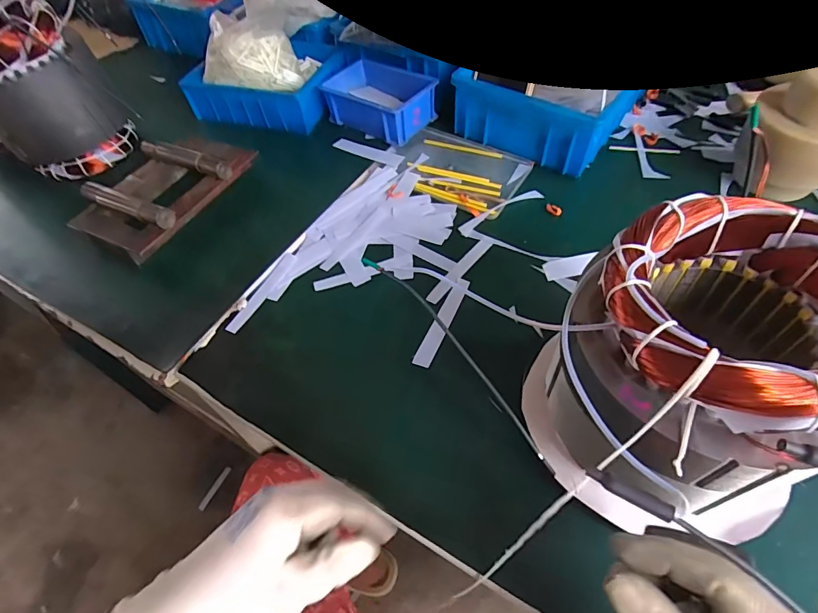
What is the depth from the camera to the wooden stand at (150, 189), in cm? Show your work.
Opposite edges: (68, 225), (256, 152)
Physical size parallel to the image plane ≈ 24.8 cm
Size in the image = √((256 − 68)² + (225 − 152)²) = 202 px
Focal length ≈ 440 px
Depth = focal length × physical size ÷ size in the image = 440 × 24.8 ÷ 202 = 54.0 cm
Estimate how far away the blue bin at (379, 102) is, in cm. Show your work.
Opposite edges: (321, 85), (435, 118)
Physical size parallel to the image plane ≈ 16.7 cm
Size in the image = √((435 − 321)² + (118 − 85)²) = 119 px
Depth = focal length × physical size ÷ size in the image = 440 × 16.7 ÷ 119 = 61.7 cm
